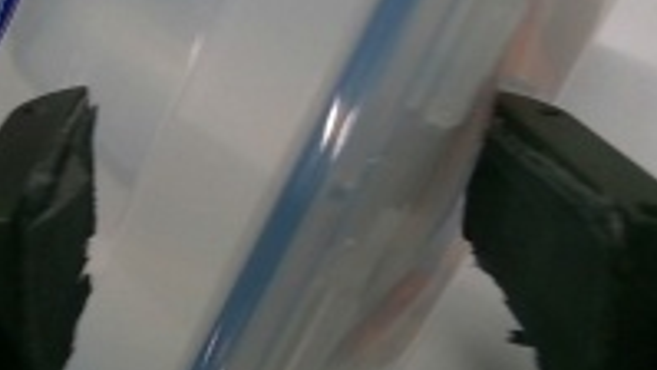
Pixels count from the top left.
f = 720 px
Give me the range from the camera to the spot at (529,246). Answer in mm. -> The spot at (529,246) appears at a camera distance of 82 millimeters.
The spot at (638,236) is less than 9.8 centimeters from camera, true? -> yep
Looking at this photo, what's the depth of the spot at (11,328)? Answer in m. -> The spot at (11,328) is at a depth of 0.067 meters.
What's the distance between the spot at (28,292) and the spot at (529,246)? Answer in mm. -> Taking depth into account, the spot at (28,292) and the spot at (529,246) are 52 millimeters apart.
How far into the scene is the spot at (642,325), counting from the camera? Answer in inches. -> Looking through the camera, the spot at (642,325) is about 2.9 inches away.
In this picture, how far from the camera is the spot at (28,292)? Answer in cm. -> Measured from the camera, the spot at (28,292) is 6.7 centimeters away.
